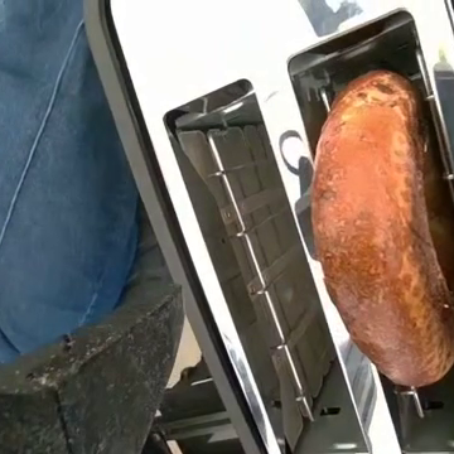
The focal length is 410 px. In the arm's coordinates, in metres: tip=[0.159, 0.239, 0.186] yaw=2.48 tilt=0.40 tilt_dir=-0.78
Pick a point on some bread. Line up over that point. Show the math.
Bread: at (386, 227)
Spot straight below the gripper: (328, 299)
Error right in the picture: about 0.014 m
Error up in the picture: about 0.024 m
Picture right, in the arm's axes = (cos(yaw), sin(yaw)) = (cos(2.48), sin(2.48)) = (-0.789, 0.614)
Picture up, in the arm's axes = (-sin(yaw), cos(yaw)) = (-0.614, -0.789)
Move = error right * picture right + error up * picture up = 0.014 * (-0.789, 0.614) + 0.024 * (-0.614, -0.789) = (-0.026, -0.010) m
New position = tip + move = (0.159, 0.239) + (-0.026, -0.010) = (0.133, 0.229) m
Length of the move = sqrt((-0.026)^2 + (-0.010)^2) = 0.028 m
Lined up before moving (within 0.02 m)? 0.028 >= 0.02, so no
